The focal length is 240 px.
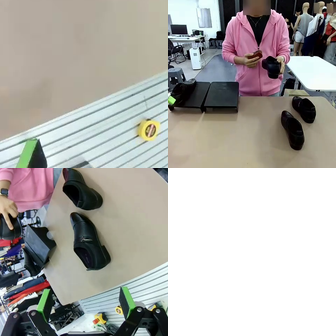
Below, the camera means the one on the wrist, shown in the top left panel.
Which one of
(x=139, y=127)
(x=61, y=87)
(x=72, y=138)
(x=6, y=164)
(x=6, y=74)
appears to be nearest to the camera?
(x=6, y=74)

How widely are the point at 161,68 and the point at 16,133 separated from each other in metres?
0.323

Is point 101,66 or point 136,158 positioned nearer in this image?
point 101,66

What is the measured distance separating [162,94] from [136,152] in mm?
186

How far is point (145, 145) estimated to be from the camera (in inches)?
27.05

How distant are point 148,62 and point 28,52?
0.246 metres

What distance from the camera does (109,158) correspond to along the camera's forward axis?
2.116 feet

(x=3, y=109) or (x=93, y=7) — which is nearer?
(x=3, y=109)

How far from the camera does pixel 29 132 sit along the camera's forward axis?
552 mm

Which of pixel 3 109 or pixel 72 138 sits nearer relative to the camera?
pixel 3 109

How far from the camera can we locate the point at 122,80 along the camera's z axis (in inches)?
18.52

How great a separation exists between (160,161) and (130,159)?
121 mm

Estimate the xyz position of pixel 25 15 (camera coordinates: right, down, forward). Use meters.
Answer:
(-0.097, -0.111, 0.386)

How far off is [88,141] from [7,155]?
0.677 ft

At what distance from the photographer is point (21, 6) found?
380 mm

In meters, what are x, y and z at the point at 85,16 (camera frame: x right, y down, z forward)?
(0.001, -0.120, 0.425)

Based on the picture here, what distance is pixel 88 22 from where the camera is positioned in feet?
1.409

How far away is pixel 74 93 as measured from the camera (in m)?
0.435

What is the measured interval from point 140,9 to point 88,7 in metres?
0.115

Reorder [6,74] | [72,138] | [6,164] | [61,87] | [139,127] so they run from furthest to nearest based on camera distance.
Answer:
[139,127] > [72,138] > [6,164] > [61,87] > [6,74]

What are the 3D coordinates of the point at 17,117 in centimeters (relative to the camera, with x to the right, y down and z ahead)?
(-11.2, 5.8, 40.1)

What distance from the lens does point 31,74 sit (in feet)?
1.315

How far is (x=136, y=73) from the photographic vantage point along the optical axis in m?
0.481
